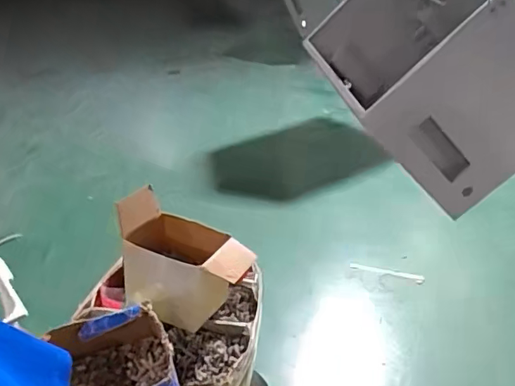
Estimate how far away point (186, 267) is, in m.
0.71
